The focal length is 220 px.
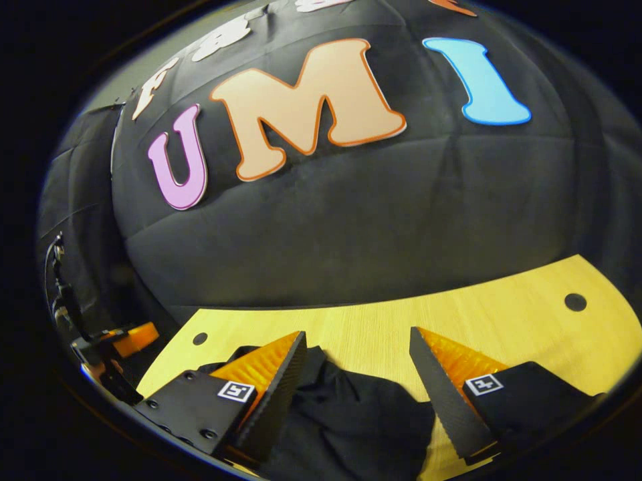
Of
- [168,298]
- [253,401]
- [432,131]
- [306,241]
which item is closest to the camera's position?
[253,401]

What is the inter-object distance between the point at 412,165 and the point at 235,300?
574 mm

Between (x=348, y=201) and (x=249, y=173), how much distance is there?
0.731ft

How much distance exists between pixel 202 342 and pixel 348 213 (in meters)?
0.500

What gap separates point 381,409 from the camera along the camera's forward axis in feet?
0.580

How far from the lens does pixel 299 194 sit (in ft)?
1.399

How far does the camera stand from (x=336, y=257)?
45.6 centimetres

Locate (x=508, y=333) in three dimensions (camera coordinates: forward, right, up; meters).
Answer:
(0.206, 0.272, -0.149)

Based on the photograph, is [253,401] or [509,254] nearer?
[253,401]

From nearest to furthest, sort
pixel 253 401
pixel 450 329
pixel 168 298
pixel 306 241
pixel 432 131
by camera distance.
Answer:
pixel 253 401, pixel 450 329, pixel 432 131, pixel 306 241, pixel 168 298

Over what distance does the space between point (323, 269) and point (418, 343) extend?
1.176 feet

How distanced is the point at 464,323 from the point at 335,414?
0.248 m

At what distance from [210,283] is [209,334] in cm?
16.9

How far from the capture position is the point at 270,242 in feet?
1.579

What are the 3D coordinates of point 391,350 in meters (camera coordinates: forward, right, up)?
(0.280, 0.103, -0.187)

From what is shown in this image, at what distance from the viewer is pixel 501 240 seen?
0.343 m

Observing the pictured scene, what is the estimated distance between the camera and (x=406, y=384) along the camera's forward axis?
212 millimetres

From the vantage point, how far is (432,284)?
1.376ft

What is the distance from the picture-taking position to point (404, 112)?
0.319 meters

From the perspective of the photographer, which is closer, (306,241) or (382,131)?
(382,131)

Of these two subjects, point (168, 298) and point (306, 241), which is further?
point (168, 298)

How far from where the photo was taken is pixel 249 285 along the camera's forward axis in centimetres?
54.0

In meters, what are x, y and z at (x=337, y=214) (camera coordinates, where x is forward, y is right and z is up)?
(0.423, 0.031, 0.059)
